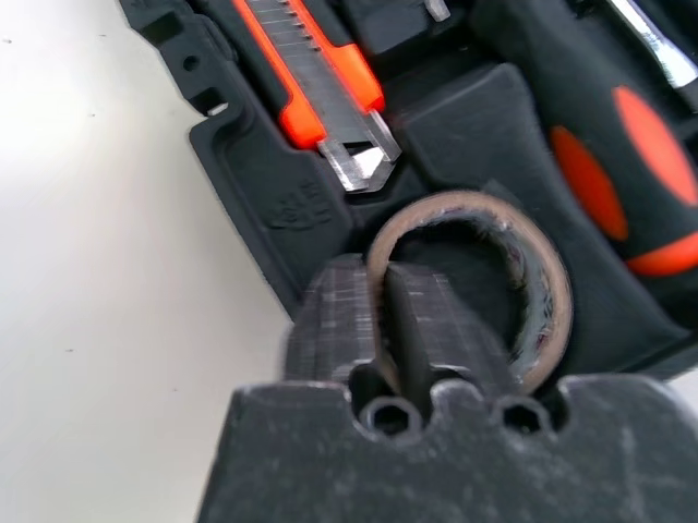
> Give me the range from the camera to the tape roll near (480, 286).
It's about 103 millimeters away.
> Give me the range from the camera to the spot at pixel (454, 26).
It's about 119 millimeters away.
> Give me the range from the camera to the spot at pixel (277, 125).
It's about 115 millimeters away.
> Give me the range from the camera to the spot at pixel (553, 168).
It's about 104 millimeters away.
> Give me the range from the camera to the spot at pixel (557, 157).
It's about 109 millimeters away.
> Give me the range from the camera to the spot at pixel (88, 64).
It's about 146 millimeters away.
